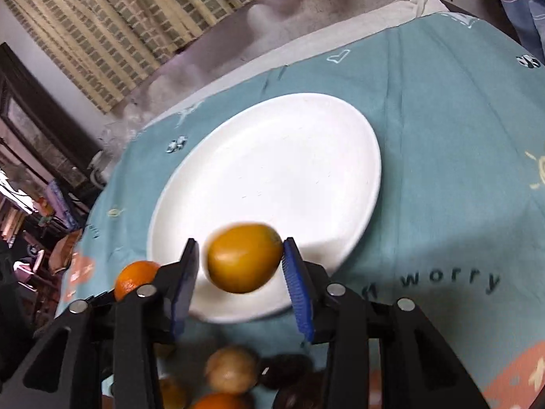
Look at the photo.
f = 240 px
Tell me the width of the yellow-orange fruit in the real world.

3.8 centimeters

